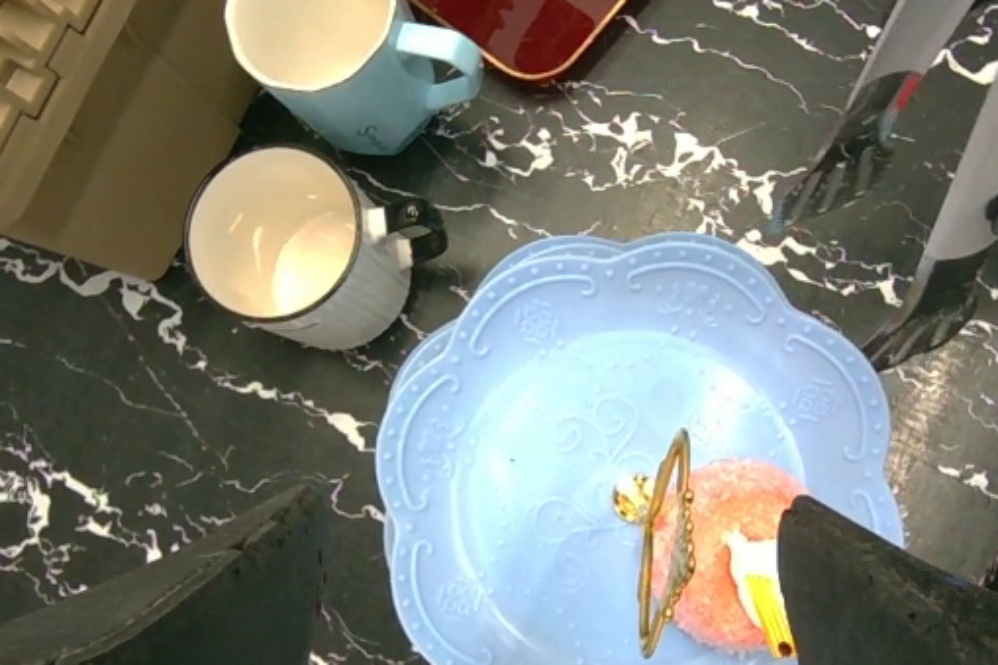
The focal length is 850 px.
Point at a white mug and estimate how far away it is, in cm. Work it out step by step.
Pixel: (304, 255)
Edge pixels: (272, 331), (341, 172)
Apparent span = sqrt((341 - 272)^2 + (331 - 172)^2) = 173 px
Physical span ≈ 8.1 cm
Distance from the camera = focal length * physical span / apparent span = 850 * 8.1 / 173 = 39.8 cm
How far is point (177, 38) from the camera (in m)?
0.415
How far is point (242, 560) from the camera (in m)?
0.109
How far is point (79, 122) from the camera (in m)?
0.379
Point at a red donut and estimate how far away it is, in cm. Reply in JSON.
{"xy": [748, 491], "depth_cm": 23.9}
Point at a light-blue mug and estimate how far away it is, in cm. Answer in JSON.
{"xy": [332, 46], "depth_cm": 39.2}
